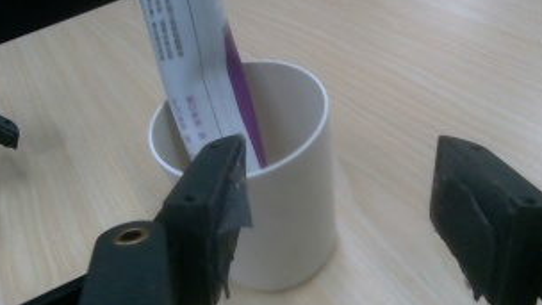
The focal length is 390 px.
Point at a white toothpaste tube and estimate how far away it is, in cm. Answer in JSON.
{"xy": [209, 97], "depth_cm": 16.6}
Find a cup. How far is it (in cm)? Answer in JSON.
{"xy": [284, 248], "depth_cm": 17.8}
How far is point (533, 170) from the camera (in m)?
0.24
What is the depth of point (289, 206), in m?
0.16
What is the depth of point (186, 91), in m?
0.16
